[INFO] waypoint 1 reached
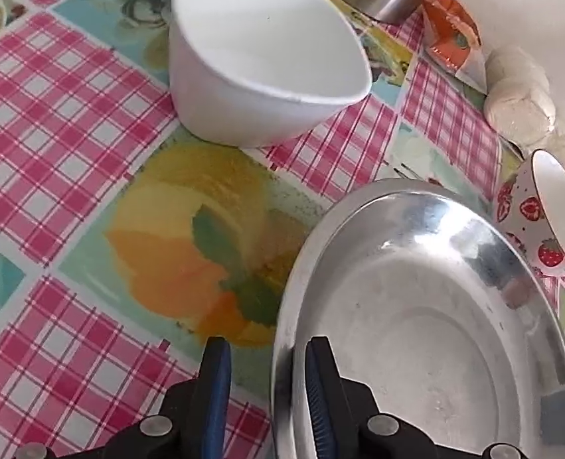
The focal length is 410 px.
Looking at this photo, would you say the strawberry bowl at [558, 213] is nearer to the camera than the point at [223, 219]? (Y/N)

N.

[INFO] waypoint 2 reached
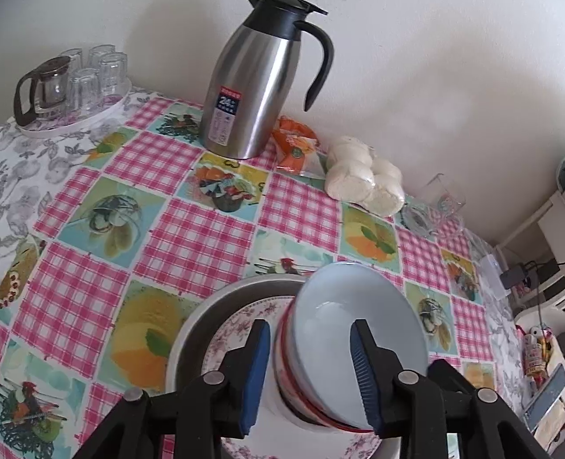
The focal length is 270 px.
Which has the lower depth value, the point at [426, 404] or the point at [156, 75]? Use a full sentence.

Out of the point at [426, 404] and the point at [156, 75], closest to the camera is the point at [426, 404].

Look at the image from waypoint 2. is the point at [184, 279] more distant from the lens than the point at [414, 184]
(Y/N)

N.

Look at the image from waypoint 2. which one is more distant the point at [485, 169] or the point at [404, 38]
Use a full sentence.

Of the point at [485, 169] and the point at [404, 38], the one farther from the camera is the point at [485, 169].

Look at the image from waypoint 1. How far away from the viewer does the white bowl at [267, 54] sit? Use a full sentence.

The image puts the white bowl at [267, 54] at a depth of 0.256 m.

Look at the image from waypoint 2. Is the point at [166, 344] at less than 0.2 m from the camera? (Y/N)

N.

